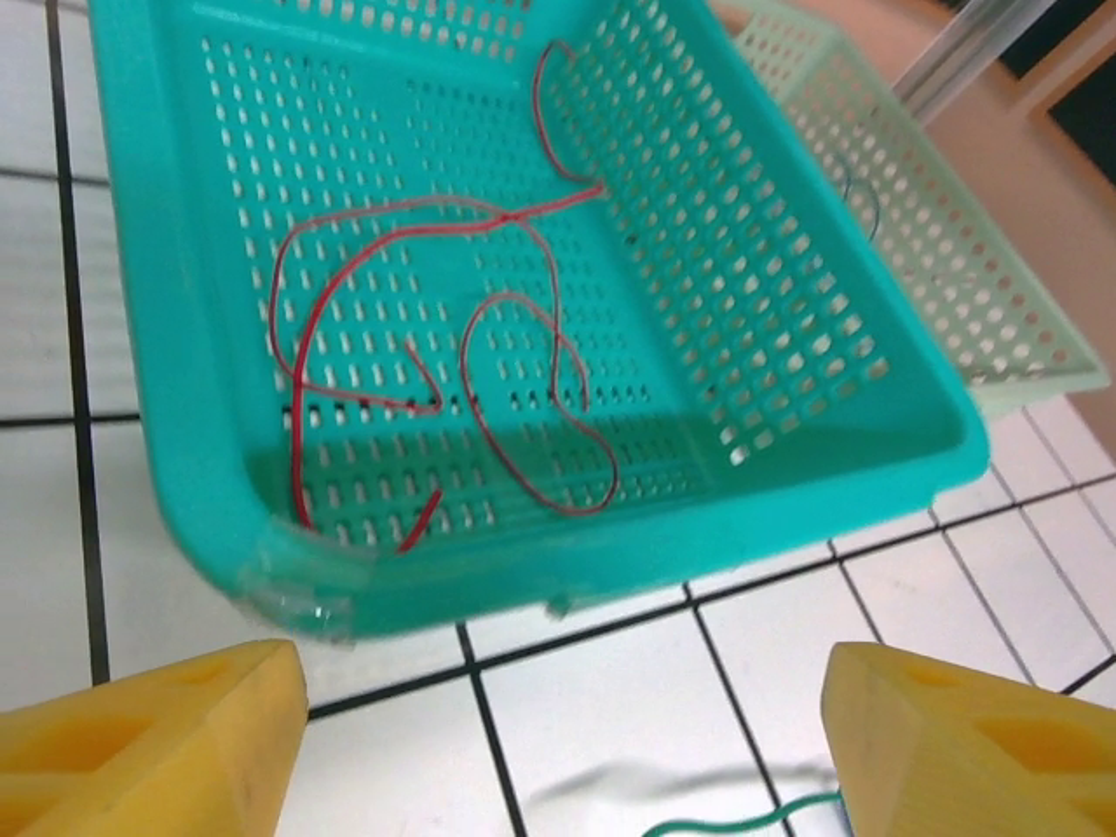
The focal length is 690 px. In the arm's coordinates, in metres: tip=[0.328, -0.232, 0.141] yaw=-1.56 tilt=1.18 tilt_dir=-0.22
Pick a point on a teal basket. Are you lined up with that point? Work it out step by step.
Teal basket: pixel (780, 408)
Going straight down, the gripper lands at: (331, 808)
Error right in the picture ≈ 0.147 m
Error up in the picture ≈ 0.155 m
Picture right, in the arm's axes = (cos(yaw), sin(yaw)) = (cos(-1.56), sin(-1.56)) = (0.011, -1.000)
Picture up, in the arm's axes = (-sin(yaw), cos(yaw)) = (1.000, 0.011)
Move = error right × picture right + error up × picture up = 0.147 × (0.011, -1.000) + 0.155 × (1.000, 0.011) = (0.157, -0.145) m
Target = tip + move = (0.328, -0.232) + (0.157, -0.145) = (0.485, -0.377) m
Length of the move = √(0.157² + (-0.145)²) = 0.214 m
Lined up (within 0.02 m)? 0.214 ≥ 0.02, so no
